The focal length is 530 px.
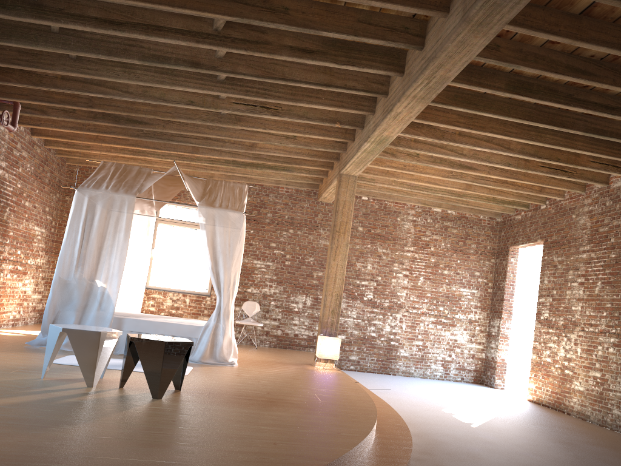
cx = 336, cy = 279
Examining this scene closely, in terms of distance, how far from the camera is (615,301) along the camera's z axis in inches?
313

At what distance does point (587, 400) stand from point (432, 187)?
4690 millimetres

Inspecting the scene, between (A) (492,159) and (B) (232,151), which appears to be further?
(B) (232,151)

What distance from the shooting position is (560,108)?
250 inches

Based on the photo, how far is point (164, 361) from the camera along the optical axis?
4.51 metres

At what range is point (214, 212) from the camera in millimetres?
7366

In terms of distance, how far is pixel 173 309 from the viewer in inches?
418

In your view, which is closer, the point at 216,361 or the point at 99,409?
the point at 99,409

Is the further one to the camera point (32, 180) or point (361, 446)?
point (32, 180)

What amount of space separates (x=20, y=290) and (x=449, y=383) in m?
8.20

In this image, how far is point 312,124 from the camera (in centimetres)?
761

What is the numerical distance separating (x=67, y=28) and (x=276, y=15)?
2.36m

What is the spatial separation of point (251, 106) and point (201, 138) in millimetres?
1913

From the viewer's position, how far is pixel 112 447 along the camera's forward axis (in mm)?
3019

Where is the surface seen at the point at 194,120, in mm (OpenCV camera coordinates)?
(-1953, -2171, 7314)

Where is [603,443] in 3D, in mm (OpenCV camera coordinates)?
(3271, 2018, 6562)

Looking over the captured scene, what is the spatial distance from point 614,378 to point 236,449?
6462 millimetres

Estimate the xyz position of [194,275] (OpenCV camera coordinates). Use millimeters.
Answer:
(-2883, -71, 10802)

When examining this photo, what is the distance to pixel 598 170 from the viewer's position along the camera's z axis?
306 inches

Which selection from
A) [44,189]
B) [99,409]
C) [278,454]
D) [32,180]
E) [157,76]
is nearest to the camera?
[278,454]

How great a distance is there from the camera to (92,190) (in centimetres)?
707

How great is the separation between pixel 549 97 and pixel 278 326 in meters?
6.95

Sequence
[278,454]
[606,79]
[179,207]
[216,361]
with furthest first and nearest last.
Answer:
[179,207], [216,361], [606,79], [278,454]
